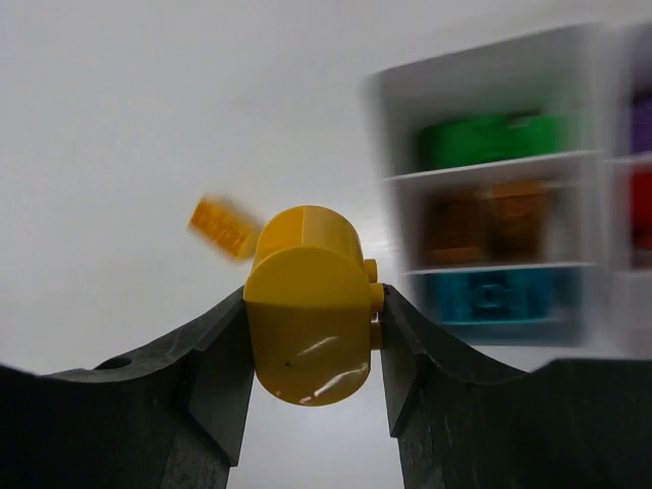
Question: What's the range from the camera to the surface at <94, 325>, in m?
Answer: 0.434 m

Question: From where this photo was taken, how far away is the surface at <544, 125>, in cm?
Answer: 22.4 cm

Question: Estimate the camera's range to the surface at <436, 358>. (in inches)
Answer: 3.1 in

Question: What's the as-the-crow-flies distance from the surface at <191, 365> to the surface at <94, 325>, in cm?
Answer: 43.2 cm

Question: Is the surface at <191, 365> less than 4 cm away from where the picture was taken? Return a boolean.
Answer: False

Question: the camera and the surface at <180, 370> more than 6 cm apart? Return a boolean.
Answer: True

